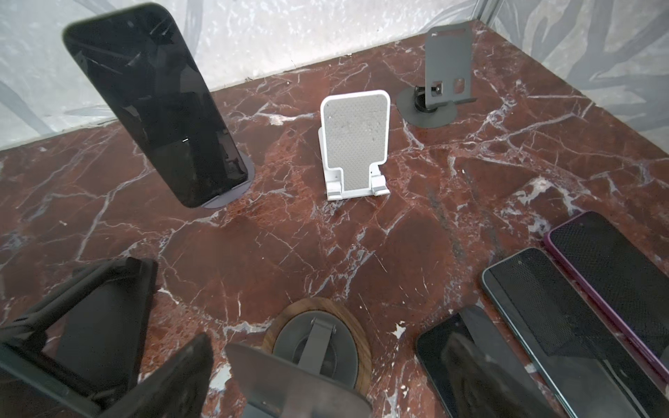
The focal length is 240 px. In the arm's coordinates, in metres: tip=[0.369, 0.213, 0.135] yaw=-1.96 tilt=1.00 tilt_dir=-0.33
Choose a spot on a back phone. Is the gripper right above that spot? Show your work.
Back phone: pixel (605, 257)
Spot straight below the gripper: (336, 352)
Gap right in the picture ~ 0.259 m
Gap up in the picture ~ 0.073 m
Picture right, in the arm's axes = (cos(yaw), sin(yaw)) = (cos(-1.96), sin(-1.96)) = (-0.379, -0.925)
Picture up, in the arm's axes = (-sin(yaw), cos(yaw)) = (0.925, -0.379)
Move = gap right * picture right + gap up * picture up = 0.259 * (-0.379, -0.925) + 0.073 * (0.925, -0.379) = (-0.031, -0.267) m
Target = tip + move = (0.369, 0.213) + (-0.031, -0.267) = (0.338, -0.054) m
Distance to move = sqrt((-0.031)**2 + (-0.267)**2) = 0.269 m
Lined up (within 0.02 m)? 0.269 >= 0.02, so no
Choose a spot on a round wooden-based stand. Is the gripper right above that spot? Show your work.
Round wooden-based stand: pixel (347, 364)
Spot straight below the gripper: (336, 352)
Gap right in the picture ~ 0.008 m
Gap up in the picture ~ -0.009 m
Picture right, in the arm's axes = (cos(yaw), sin(yaw)) = (cos(-1.96), sin(-1.96)) = (-0.379, -0.925)
Picture up, in the arm's axes = (-sin(yaw), cos(yaw)) = (0.925, -0.379)
Move = gap right * picture right + gap up * picture up = 0.008 * (-0.379, -0.925) + (-0.009) * (0.925, -0.379) = (-0.011, -0.004) m
Target = tip + move = (0.369, 0.213) + (-0.011, -0.004) = (0.358, 0.209) m
Distance to move = sqrt((-0.011)**2 + (-0.004)**2) = 0.012 m
Lined up (within 0.02 m)? 0.012 < 0.02, so yes
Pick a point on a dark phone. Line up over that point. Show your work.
Dark phone: pixel (129, 49)
Spot straight below the gripper: (336, 352)
Gap right in the picture ~ -0.139 m
Gap up in the picture ~ 0.178 m
Picture right, in the arm's axes = (cos(yaw), sin(yaw)) = (cos(-1.96), sin(-1.96)) = (-0.379, -0.925)
Picture up, in the arm's axes = (-sin(yaw), cos(yaw)) = (0.925, -0.379)
Move = gap right * picture right + gap up * picture up = -0.139 * (-0.379, -0.925) + 0.178 * (0.925, -0.379) = (0.217, 0.061) m
Target = tip + move = (0.369, 0.213) + (0.217, 0.061) = (0.586, 0.274) m
Distance to move = sqrt(0.217**2 + 0.061**2) = 0.225 m
Already lined up (within 0.02 m)? 0.225 >= 0.02, so no
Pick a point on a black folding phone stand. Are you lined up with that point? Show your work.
Black folding phone stand: pixel (426, 103)
Spot straight below the gripper: (336, 352)
Gap right in the picture ~ 0.119 m
Gap up in the picture ~ 0.249 m
Picture right, in the arm's axes = (cos(yaw), sin(yaw)) = (cos(-1.96), sin(-1.96)) = (-0.379, -0.925)
Picture up, in the arm's axes = (-sin(yaw), cos(yaw)) = (0.925, -0.379)
Move = gap right * picture right + gap up * picture up = 0.119 * (-0.379, -0.925) + 0.249 * (0.925, -0.379) = (0.185, -0.204) m
Target = tip + move = (0.369, 0.213) + (0.185, -0.204) = (0.554, 0.009) m
Distance to move = sqrt(0.185**2 + (-0.204)**2) = 0.275 m
Lined up (within 0.02 m)? 0.275 >= 0.02, so no
